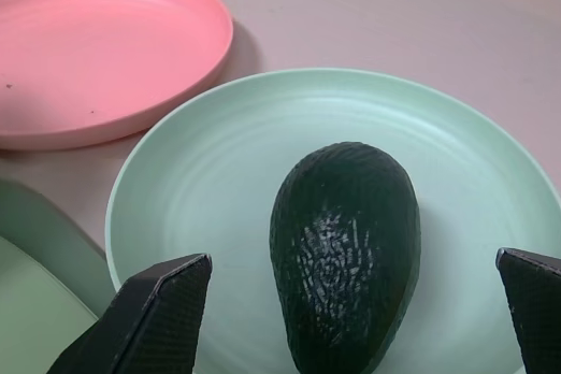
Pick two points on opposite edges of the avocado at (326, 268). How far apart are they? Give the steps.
Actual size: about 5.1 cm
Endpoints: (273, 268), (418, 268)
Apparent size = 418 - 273 = 145 px
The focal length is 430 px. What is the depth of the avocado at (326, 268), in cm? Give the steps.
Distance from the camera = focal length * actual size / apparent size = 430 * 5.1 / 145 = 15.1 cm
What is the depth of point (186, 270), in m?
0.09
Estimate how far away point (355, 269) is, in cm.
13.7
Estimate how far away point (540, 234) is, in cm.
18.8
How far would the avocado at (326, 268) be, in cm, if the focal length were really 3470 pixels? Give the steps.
Distance from the camera = focal length * actual size / apparent size = 3470 * 5.1 / 145 = 122.0 cm
